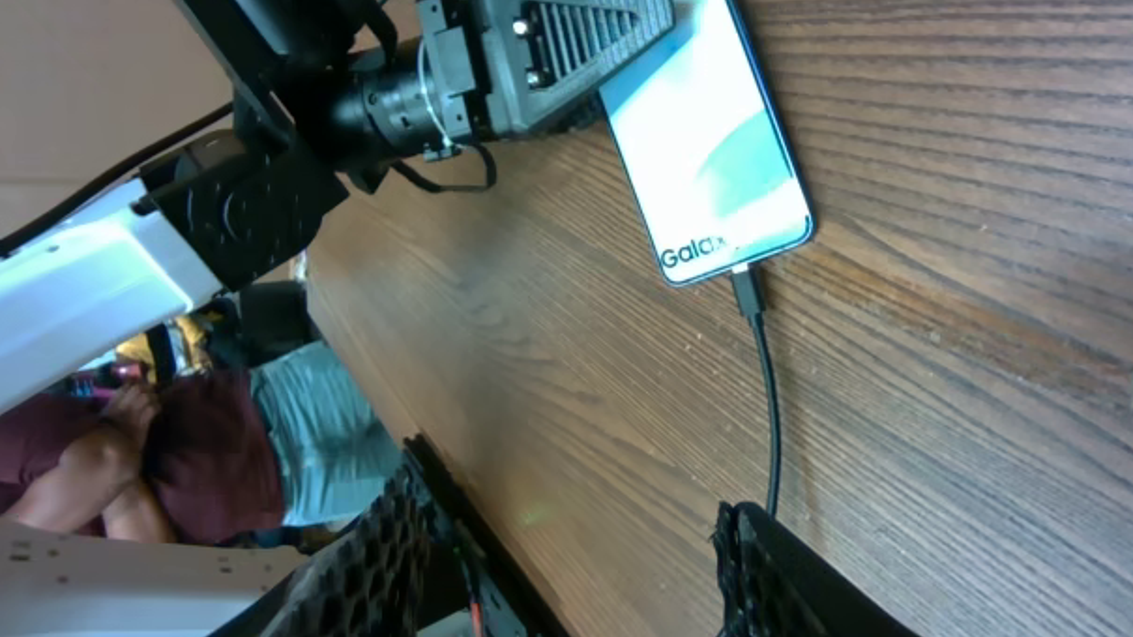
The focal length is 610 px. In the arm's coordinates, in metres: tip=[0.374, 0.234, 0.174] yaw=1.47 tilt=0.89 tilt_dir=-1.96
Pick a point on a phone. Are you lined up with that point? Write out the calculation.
Phone: at (693, 120)
Spot straight below the gripper: (984, 340)
Error right in the picture: about -0.121 m
Error up in the picture: about 0.080 m
Picture right, in the arm's axes = (cos(yaw), sin(yaw)) = (cos(1.47), sin(1.47)) = (0.101, 0.995)
Picture up, in the arm's axes = (-sin(yaw), cos(yaw)) = (-0.995, 0.101)
Move = error right * picture right + error up * picture up = -0.121 * (0.101, 0.995) + 0.080 * (-0.995, 0.101) = (-0.092, -0.112) m
Target = tip + move = (0.374, 0.234) + (-0.092, -0.112) = (0.282, 0.122) m
Length of the move = sqrt((-0.092)^2 + (-0.112)^2) = 0.145 m
Lined up (within 0.02 m)? 0.145 >= 0.02, so no
